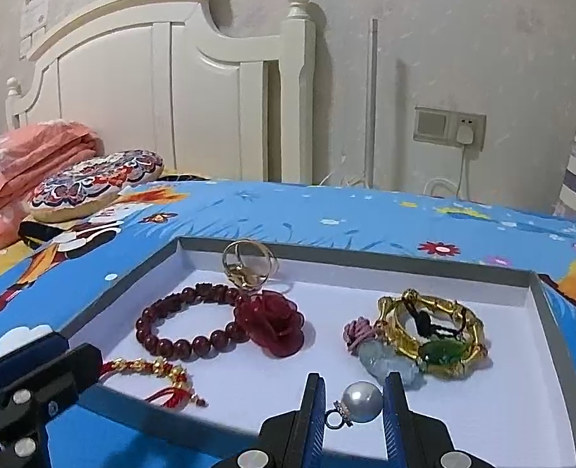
The surface at x=397, y=285 has a depth from the camera of 27.4 centimetres.
The surface at x=216, y=198 lies at roughly 50.4 centimetres from the camera.
From the viewpoint of this photo, the surface at x=104, y=111 is 124.9 centimetres away.
From the look of it, the surface at x=215, y=163 is 114.1 centimetres from the camera.
The surface at x=485, y=401 has a depth from the camera of 17.4 centimetres.
Along the camera's viewing axis, the surface at x=170, y=300 is 27.4 centimetres out.
